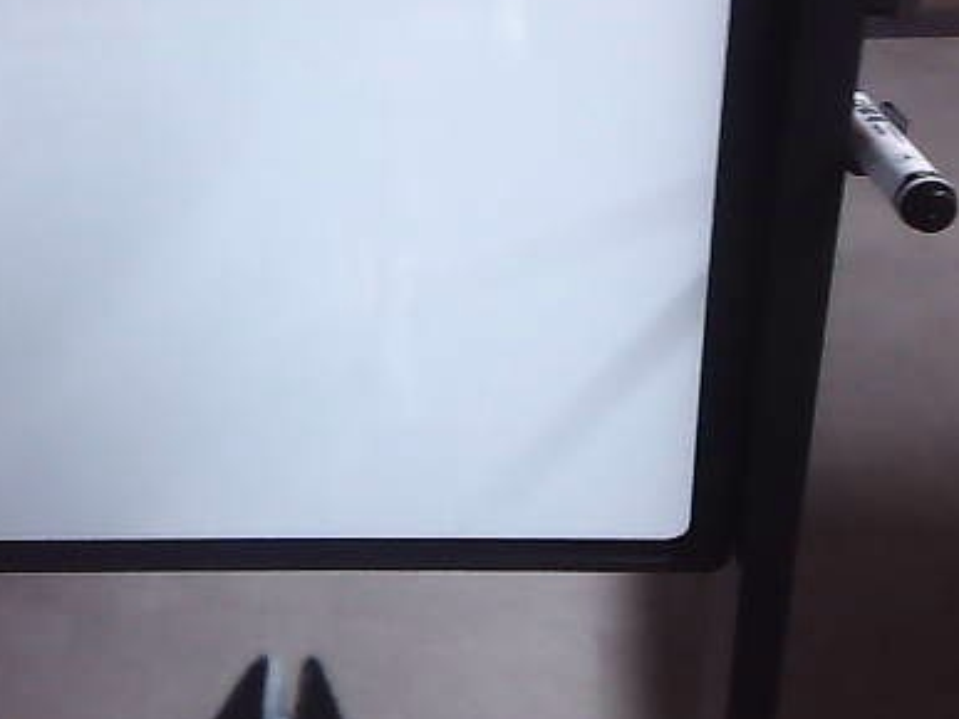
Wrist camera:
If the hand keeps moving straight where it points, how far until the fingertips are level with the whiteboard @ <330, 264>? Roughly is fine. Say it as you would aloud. Twenty-eight centimetres.
